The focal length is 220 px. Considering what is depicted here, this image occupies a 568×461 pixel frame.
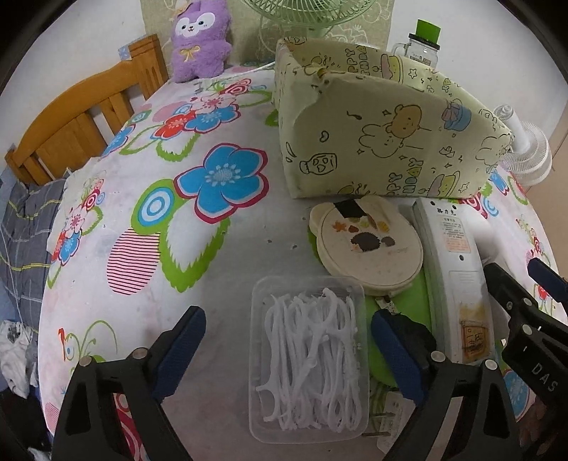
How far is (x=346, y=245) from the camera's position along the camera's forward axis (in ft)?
0.431

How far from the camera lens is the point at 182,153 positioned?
19.6 centimetres

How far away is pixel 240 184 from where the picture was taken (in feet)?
0.564

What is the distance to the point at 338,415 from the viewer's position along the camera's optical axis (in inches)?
3.76

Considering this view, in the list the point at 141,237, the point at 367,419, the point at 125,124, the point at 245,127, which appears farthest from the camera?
the point at 125,124

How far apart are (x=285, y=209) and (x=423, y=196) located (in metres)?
0.123

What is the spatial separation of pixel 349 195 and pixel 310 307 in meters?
0.093

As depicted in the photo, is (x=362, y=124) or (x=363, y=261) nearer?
(x=362, y=124)

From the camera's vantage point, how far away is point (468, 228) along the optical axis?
0.399 feet

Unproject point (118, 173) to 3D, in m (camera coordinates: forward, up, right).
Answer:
(0.189, 0.088, -0.198)

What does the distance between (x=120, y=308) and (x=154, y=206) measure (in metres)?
0.092

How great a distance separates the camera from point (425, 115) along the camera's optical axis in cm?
8.8

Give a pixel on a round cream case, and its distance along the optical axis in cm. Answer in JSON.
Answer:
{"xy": [369, 250], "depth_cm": 12.8}

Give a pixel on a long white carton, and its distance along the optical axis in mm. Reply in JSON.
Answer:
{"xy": [453, 269], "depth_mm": 106}

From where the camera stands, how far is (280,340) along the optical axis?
4.61 inches

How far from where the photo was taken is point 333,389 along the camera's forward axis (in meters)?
0.103

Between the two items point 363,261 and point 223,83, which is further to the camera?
point 223,83

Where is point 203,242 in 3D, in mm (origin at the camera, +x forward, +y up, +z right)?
(147, 4, -59)

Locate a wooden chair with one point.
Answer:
[85, 128]

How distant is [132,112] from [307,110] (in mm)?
651
